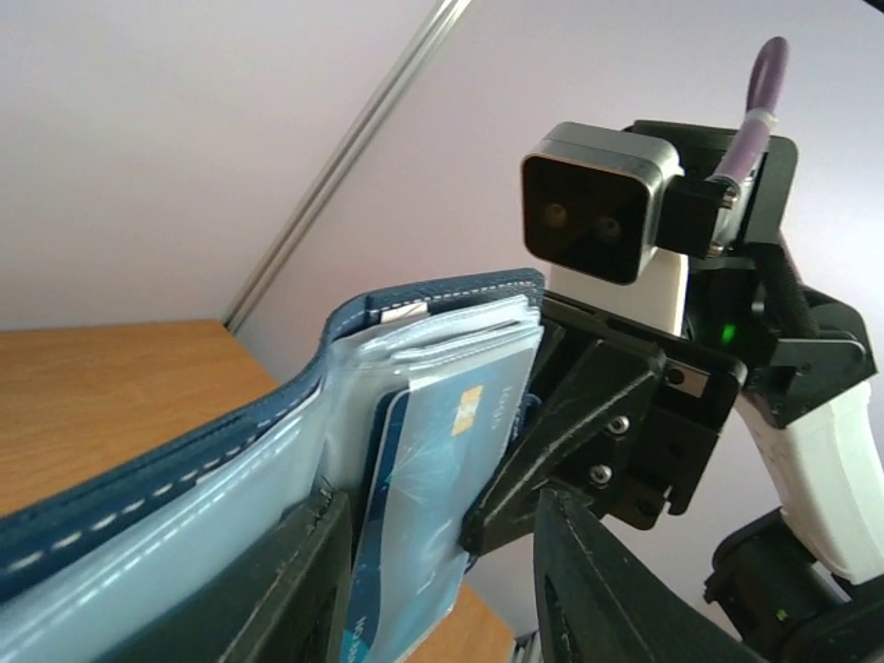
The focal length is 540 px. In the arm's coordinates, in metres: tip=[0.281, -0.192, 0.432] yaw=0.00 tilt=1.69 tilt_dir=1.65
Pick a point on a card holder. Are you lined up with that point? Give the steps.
Card holder: pixel (209, 456)
Where the gripper would land, going straight down: (353, 618)
Error right in the image ≈ -0.038 m
Error up in the image ≈ -0.023 m (as if seen from straight overhead; perspective puts the point's pixel above the landing spot)
Image right, in the arm's axes = (cos(yaw), sin(yaw)) = (cos(0.00), sin(0.00)) = (1.000, 0.000)
Image up, in the arm's axes = (-sin(yaw), cos(yaw)) = (0.000, 1.000)
Move = error right × image right + error up × image up = -0.038 × (1.000, 0.000) + (-0.023) × (0.000, 1.000) = (-0.038, -0.023) m
Target = tip + move = (0.281, -0.192) + (-0.038, -0.023) = (0.243, -0.215) m
Length of the move = √((-0.038)² + (-0.023)²) = 0.044 m
Lined up (within 0.02 m)? 0.044 ≥ 0.02, so no
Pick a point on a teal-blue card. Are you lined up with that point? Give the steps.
Teal-blue card: pixel (427, 484)
Where the gripper would land, going straight down: (353, 618)
Error right in the image ≈ 0.001 m
Error up in the image ≈ 0.018 m
Image right, in the arm's axes = (cos(yaw), sin(yaw)) = (cos(0.00), sin(0.00)) = (1.000, 0.000)
Image up, in the arm's axes = (-sin(yaw), cos(yaw)) = (0.000, 1.000)
Move = error right × image right + error up × image up = 0.001 × (1.000, 0.000) + 0.018 × (0.000, 1.000) = (0.001, 0.018) m
Target = tip + move = (0.281, -0.192) + (0.001, 0.018) = (0.282, -0.174) m
Length of the move = √(0.001² + 0.018²) = 0.018 m
Lined up (within 0.02 m)? 0.018 < 0.02, so yes
